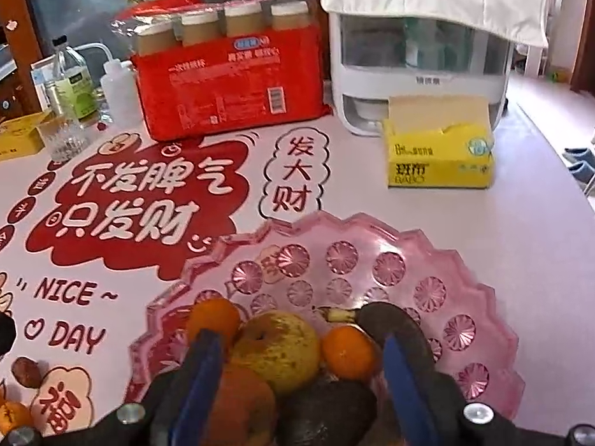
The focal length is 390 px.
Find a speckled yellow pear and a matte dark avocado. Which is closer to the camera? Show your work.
Speckled yellow pear: pixel (279, 349), depth ~ 26.0 cm
Matte dark avocado: pixel (324, 419), depth ~ 23.1 cm
Comparison: 23.1 < 26.0
Closer to the camera: matte dark avocado
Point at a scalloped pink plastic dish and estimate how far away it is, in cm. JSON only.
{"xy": [467, 327], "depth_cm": 27.2}
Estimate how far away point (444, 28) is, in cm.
42.5
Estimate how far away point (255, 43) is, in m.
0.50
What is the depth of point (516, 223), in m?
0.41
